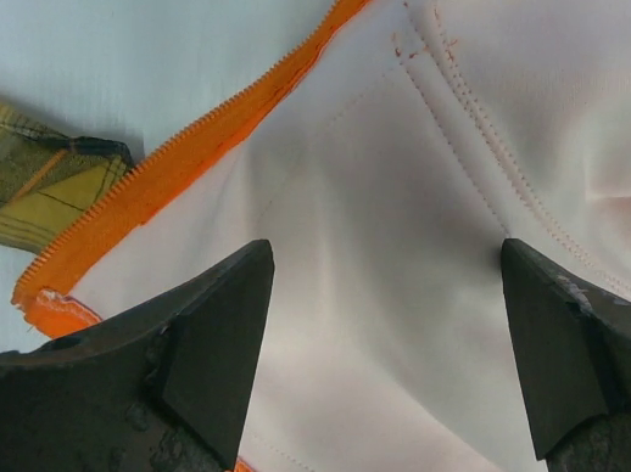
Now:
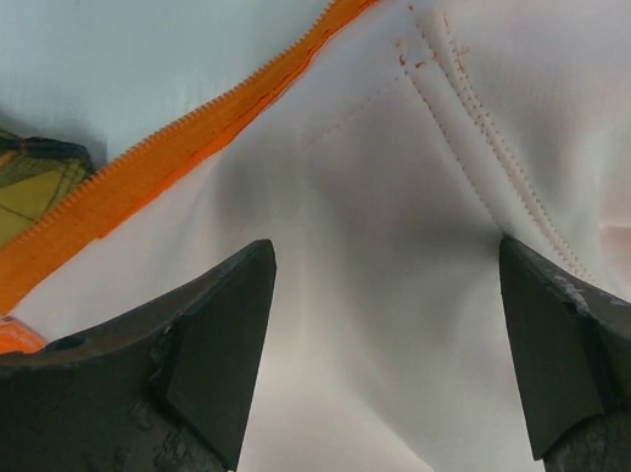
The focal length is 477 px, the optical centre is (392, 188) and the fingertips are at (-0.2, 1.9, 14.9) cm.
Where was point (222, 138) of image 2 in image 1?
[243, 130]
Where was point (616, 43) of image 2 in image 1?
[598, 24]
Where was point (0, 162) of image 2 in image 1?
[54, 160]
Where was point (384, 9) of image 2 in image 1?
[382, 4]
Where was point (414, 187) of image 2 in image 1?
[415, 167]
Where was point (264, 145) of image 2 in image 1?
[279, 135]
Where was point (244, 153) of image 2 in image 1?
[262, 144]
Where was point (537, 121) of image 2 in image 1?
[524, 105]
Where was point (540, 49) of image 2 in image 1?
[524, 34]
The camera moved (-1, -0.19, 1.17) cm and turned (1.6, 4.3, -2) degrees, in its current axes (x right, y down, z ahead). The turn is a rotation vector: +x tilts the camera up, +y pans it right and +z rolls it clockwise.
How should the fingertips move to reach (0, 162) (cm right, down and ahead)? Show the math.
In image 1: (54, 160)
Lens distortion: small
With the camera's turn undone = (54, 160) rotated by (-1.6, -4.3, 2) degrees = (-1, 159)
Shift in y = 159 - 162 = -3 px, too small to triangulate
Depth by eye ~ 15.7 cm
Right of the camera ~ -13.1 cm
Down from the camera ~ -0.9 cm
Offset = (right, down, depth) - fingertips = (-13.1, -0.9, 15.7) - (-0.2, 1.9, 14.9) = (-12.9, -2.8, 0.8) cm
Between the fingers? no
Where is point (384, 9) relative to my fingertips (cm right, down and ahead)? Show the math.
In image 1: (382, 4)
Lens distortion: small
With the camera's turn undone = (382, 4) rotated by (-1.6, -4.3, 2) degrees = (353, 18)
Shift in x = 353 - 384 = -31 px
Pixels from centre = 353 - 392 = -39 px
Depth = (focal length * move right - pixels from centre * move ahead) / shift = (477 * (-1) - (-39) * 1.17) / (-31) = (-477 - (-45.63)) / (-31) = -431.37 / (-31) = 13.9 cm
Right of the camera = (x - centre x) * depth / focal length = (384 - 392) * 13.9 / 477 = -0.2 cm
Down from the camera = (y - centre y) * depth / focal length = (9 - 188) * 13.9 / 477 = -5.2 cm
Offset = (right, down, depth) - fingertips = (-0.2, -5.2, 13.9) - (-0.2, 1.9, 14.9) = (0.0, -7.1, -1.0) cm
Between the fingers? no
